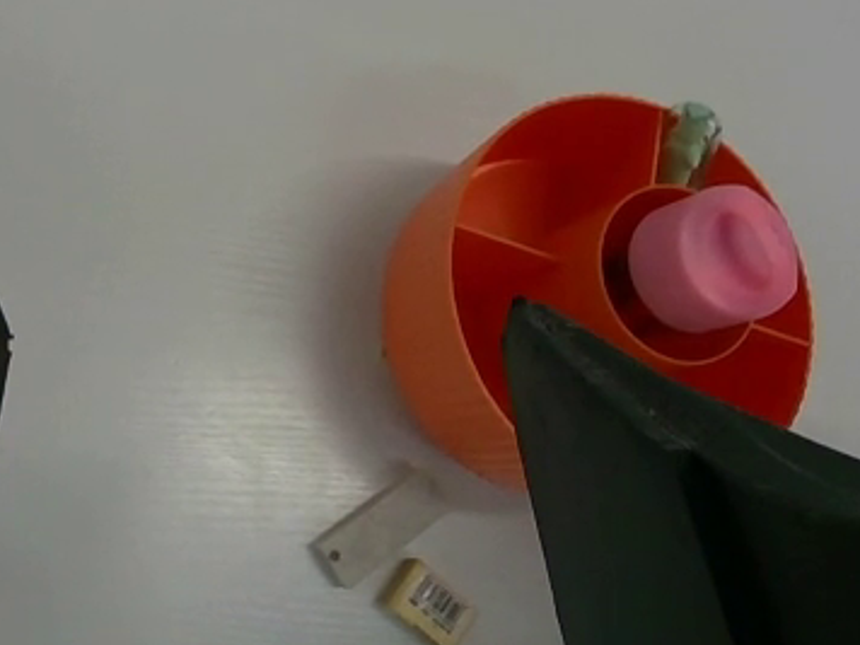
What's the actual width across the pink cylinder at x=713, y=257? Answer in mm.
49 mm.

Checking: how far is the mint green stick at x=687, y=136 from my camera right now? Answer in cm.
35.7 cm.

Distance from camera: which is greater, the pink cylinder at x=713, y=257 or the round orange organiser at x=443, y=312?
The round orange organiser.

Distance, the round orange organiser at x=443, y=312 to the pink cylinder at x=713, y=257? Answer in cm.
8.9 cm.

